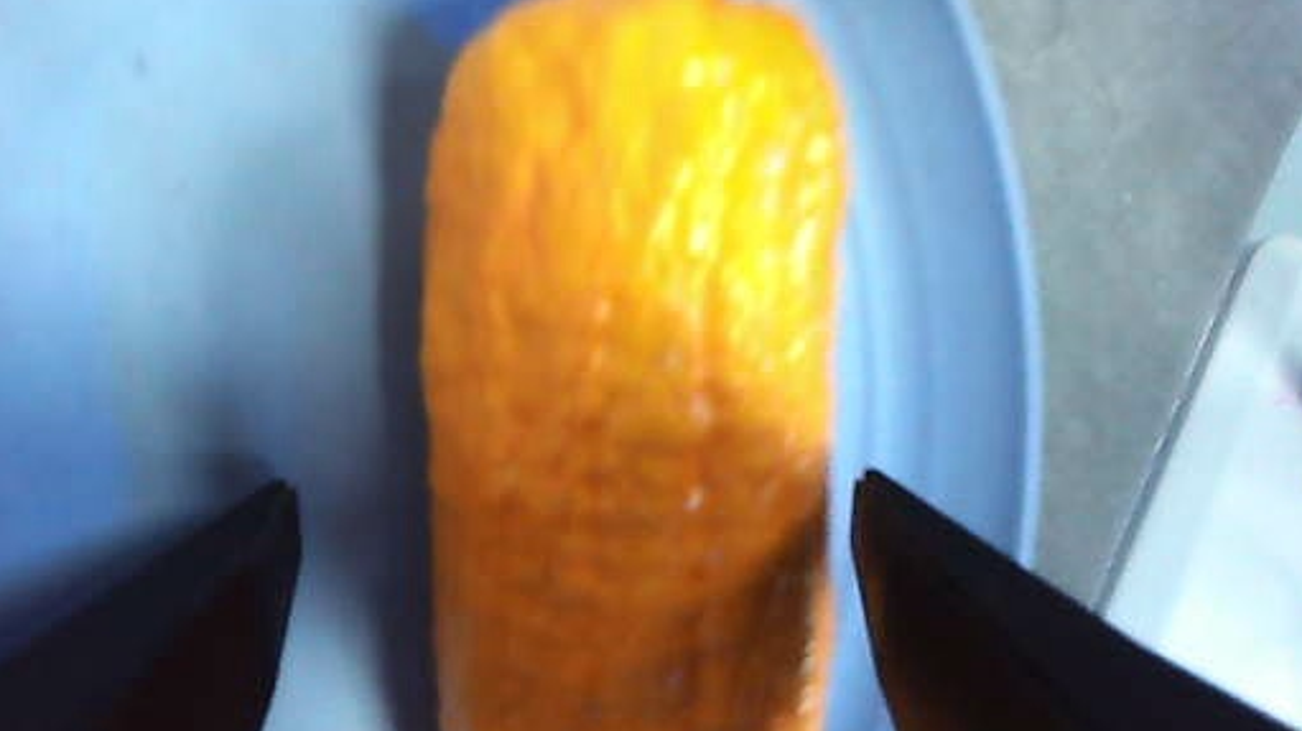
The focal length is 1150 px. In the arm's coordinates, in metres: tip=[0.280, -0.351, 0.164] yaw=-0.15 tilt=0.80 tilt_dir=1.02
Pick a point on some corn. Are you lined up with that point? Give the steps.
Corn: at (625, 434)
Where the gripper would land if lowered straight down: (589, 508)
Offset right in the image ~ -0.002 m
Offset up in the image ~ 0.006 m
Image right, in the arm's axes = (cos(yaw), sin(yaw)) = (cos(-0.15), sin(-0.15)) = (0.989, -0.149)
Image up, in the arm's axes = (-sin(yaw), cos(yaw)) = (0.149, 0.989)
Move = offset right * image right + offset up * image up = -0.002 * (0.989, -0.149) + 0.006 * (0.149, 0.989) = (-0.001, 0.006) m
Target = tip + move = (0.280, -0.351) + (-0.001, 0.006) = (0.279, -0.345) m
Distance to move = sqrt((-0.001)**2 + 0.006**2) = 0.006 m
Lined up (within 0.02 m)? 0.006 < 0.02, so yes
